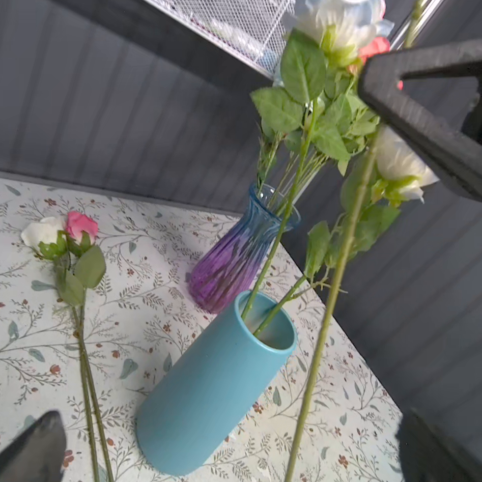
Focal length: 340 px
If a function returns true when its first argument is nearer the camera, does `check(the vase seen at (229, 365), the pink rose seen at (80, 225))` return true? yes
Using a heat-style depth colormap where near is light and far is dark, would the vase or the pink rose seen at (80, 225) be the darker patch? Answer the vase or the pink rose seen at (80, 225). the pink rose
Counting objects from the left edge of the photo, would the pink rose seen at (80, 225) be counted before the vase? yes
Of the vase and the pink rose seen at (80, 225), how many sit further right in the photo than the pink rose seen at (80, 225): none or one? one
